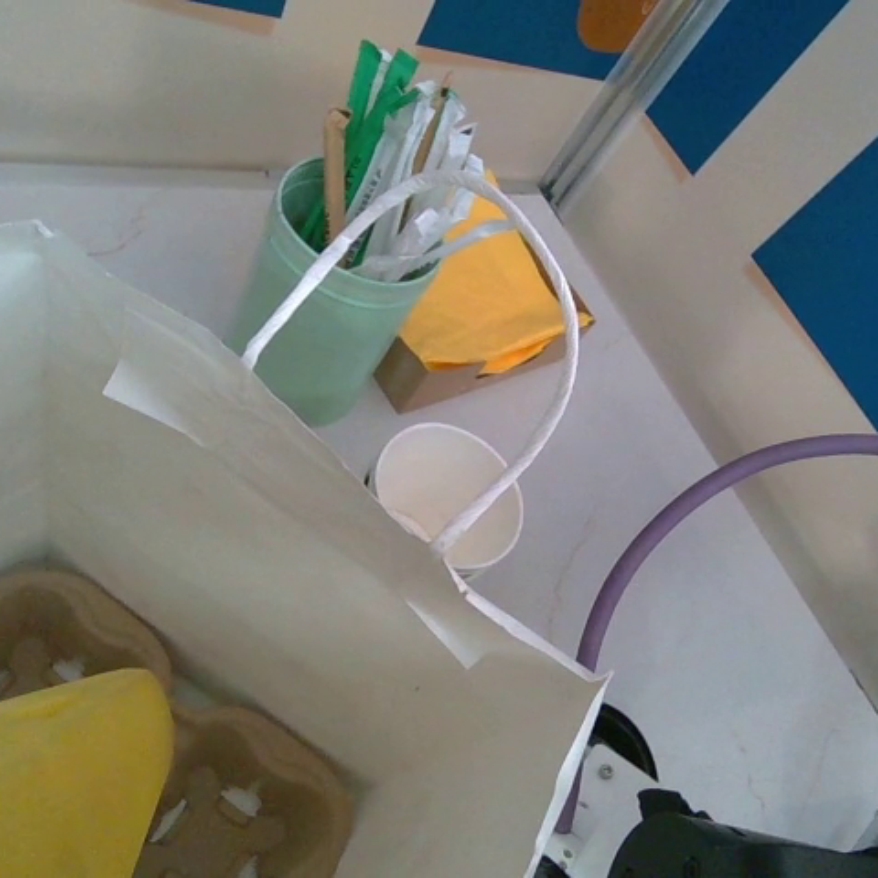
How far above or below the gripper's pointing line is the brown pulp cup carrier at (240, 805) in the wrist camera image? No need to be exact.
Down: 26 centimeters.

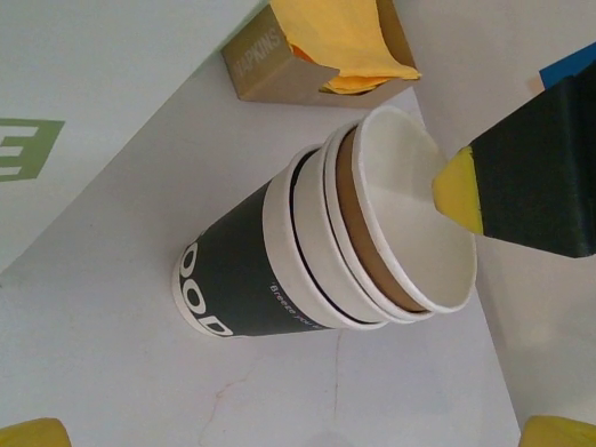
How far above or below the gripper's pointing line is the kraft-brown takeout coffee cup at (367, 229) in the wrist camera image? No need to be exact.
Up: 2 centimeters.

